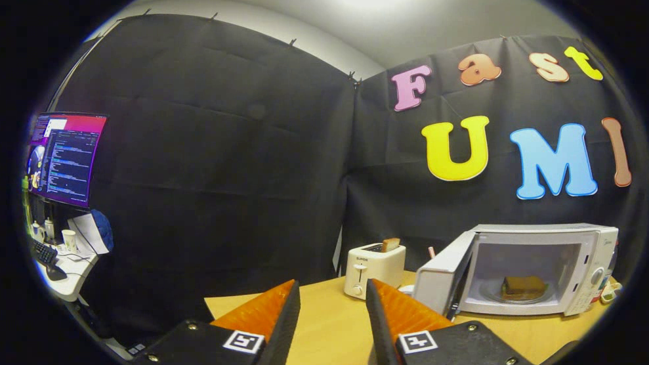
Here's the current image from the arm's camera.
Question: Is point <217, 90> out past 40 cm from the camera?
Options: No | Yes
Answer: Yes

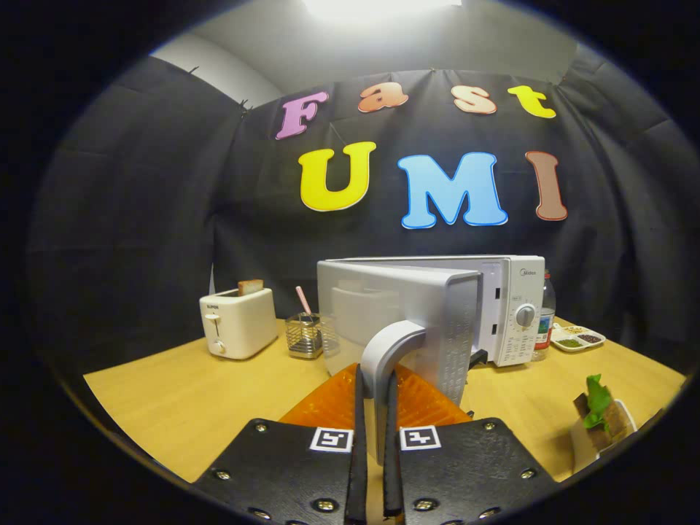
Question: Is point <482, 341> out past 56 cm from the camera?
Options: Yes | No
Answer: No

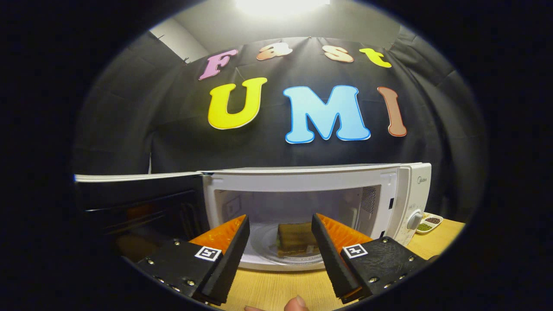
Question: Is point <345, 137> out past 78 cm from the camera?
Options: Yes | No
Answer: No

